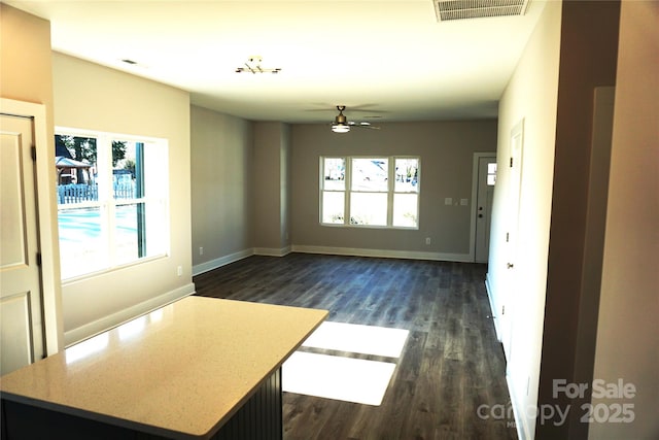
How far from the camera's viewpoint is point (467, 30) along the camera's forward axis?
9.93 feet

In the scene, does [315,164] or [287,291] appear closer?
[287,291]

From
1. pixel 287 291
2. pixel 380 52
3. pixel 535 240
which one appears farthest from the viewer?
pixel 287 291

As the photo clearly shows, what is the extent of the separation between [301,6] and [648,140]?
1.98m

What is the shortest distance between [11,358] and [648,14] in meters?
4.14

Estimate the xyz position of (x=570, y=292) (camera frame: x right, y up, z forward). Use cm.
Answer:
(119, -36, 215)

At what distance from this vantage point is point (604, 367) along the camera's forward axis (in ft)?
6.84

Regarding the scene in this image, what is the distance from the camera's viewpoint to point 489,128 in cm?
782

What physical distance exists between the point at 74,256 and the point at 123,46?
2.00 metres

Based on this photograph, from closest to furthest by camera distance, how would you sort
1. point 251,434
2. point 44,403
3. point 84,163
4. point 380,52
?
point 44,403, point 251,434, point 380,52, point 84,163

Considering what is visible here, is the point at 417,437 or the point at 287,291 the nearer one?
the point at 417,437

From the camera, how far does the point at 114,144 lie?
4590mm

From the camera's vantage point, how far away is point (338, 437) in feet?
8.73

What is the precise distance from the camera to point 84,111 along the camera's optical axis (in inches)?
159

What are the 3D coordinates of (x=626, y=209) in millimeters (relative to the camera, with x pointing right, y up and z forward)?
(1373, 48, 2010)

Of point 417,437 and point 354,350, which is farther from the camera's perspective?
point 354,350

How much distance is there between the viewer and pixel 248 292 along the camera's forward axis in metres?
5.91

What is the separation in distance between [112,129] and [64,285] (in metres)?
1.58

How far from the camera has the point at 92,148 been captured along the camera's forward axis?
4340 mm

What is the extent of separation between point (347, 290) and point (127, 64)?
383 centimetres

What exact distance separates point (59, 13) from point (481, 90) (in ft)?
13.7

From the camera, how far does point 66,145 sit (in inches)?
162

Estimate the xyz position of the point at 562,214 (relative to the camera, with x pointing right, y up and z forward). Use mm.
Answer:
(1145, 25, 2135)
